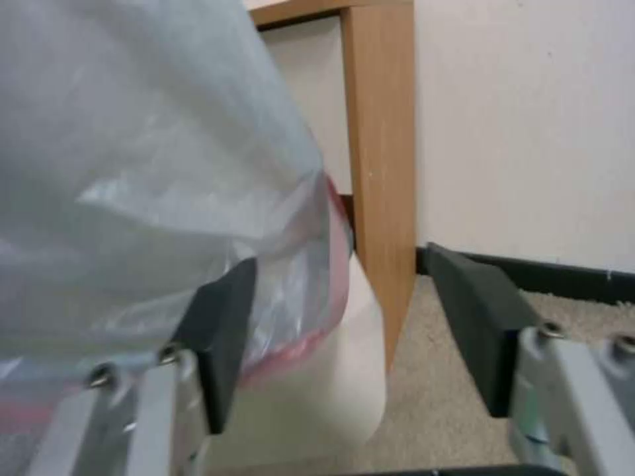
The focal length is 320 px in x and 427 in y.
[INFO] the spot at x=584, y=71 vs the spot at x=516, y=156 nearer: The spot at x=584, y=71.
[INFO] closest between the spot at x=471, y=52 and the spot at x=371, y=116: The spot at x=371, y=116.
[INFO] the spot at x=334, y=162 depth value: 39.6 centimetres.
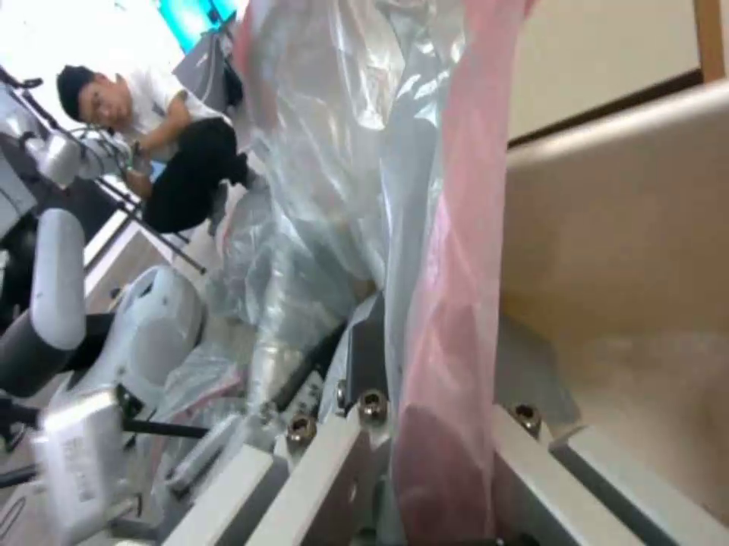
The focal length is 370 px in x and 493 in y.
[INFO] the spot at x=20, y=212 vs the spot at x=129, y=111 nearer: The spot at x=20, y=212.
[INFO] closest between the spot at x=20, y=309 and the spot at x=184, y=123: The spot at x=20, y=309.
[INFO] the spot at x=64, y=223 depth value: 124.4 centimetres.
